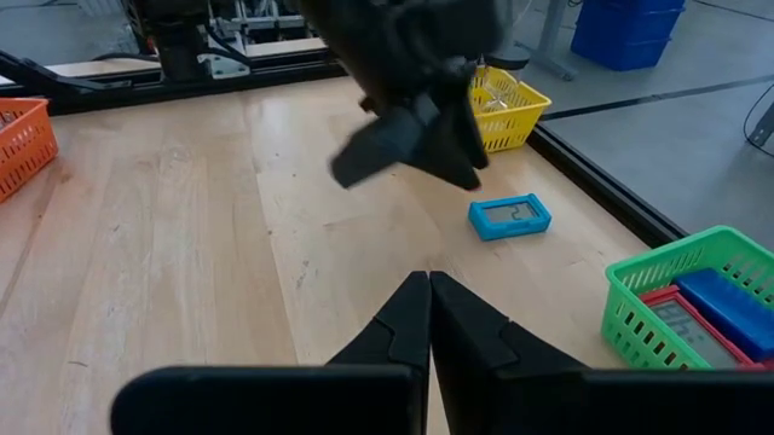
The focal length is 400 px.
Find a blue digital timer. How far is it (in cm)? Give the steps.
Pixel: (514, 216)
Edges: (471, 222), (548, 211)
Size in pixels = sqrt((548 - 471)^2 + (222 - 211)^2) = 78 px
Actual size: about 6.7 cm
Depth = focal length * actual size / size in pixels = 400 * 6.7 / 78 = 34.4 cm
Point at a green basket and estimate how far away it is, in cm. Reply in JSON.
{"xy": [721, 249], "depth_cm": 26.9}
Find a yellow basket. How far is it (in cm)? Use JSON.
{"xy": [506, 126], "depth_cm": 41.3}
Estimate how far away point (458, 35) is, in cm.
23.1
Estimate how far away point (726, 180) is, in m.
1.79
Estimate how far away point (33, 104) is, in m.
0.39
